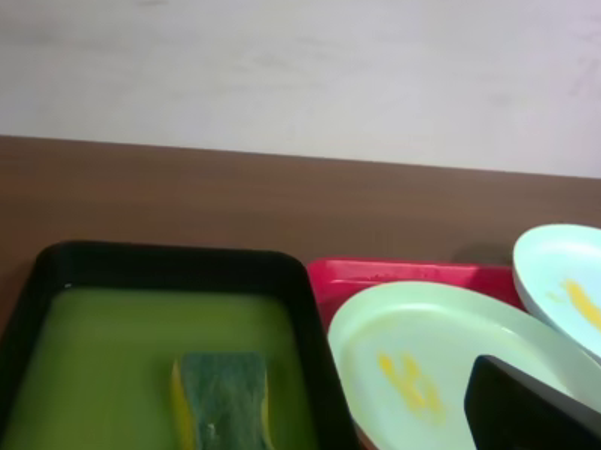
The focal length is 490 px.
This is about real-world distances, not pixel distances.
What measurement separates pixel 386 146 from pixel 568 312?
317 mm

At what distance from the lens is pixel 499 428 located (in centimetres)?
9.1

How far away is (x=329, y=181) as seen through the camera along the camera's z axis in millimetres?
596

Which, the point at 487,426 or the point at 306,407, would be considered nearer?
the point at 487,426

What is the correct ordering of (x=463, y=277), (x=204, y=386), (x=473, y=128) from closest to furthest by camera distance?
(x=204, y=386), (x=463, y=277), (x=473, y=128)

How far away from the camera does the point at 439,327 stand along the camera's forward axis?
0.39 metres

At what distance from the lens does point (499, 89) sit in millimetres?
653

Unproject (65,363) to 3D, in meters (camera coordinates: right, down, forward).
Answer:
(-0.144, 0.085, 0.284)

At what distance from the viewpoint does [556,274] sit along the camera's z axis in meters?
0.46

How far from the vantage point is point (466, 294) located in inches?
15.92

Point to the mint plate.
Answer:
[455, 370]

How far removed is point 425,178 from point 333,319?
1.184ft

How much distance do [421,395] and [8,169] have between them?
0.45 metres

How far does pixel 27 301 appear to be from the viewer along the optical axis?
0.911 feet

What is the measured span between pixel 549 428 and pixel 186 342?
272 millimetres

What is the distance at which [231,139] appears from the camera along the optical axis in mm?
618

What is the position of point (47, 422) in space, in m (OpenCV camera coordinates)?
(-0.137, 0.107, 0.249)

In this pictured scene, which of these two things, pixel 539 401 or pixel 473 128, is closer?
pixel 539 401
